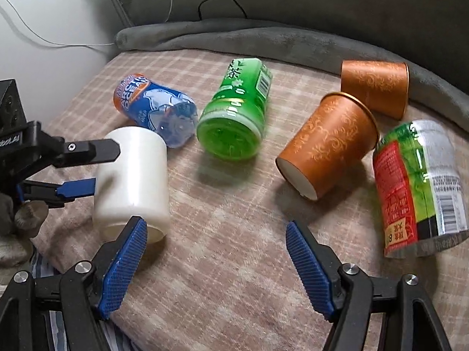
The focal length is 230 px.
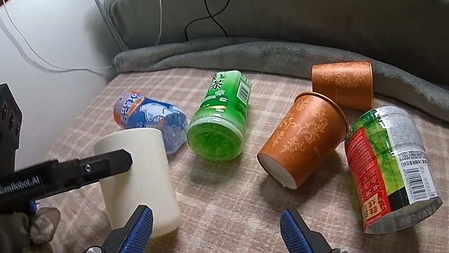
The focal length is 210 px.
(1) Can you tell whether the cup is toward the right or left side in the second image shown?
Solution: left
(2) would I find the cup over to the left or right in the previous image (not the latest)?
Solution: right
